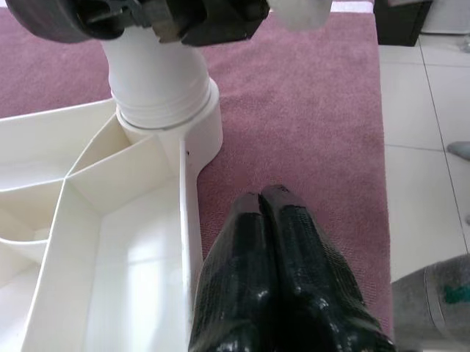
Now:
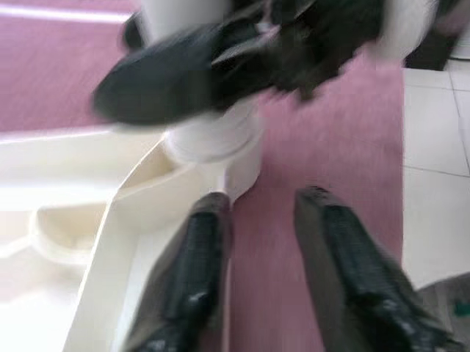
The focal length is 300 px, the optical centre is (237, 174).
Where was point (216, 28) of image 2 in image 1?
moved
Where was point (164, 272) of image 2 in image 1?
on the gripper
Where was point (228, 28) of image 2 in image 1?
moved
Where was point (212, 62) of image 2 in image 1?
moved
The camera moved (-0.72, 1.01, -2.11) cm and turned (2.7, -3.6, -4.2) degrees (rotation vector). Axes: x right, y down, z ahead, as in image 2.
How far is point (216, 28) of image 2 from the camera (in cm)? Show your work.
Same point in image 1: it moved, so can't triangulate
Depth ~ 9.1 cm
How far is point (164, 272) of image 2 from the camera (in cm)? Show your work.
Same point in image 1: it moves with the camera, so can't triangulate
Depth ~ 6.3 cm
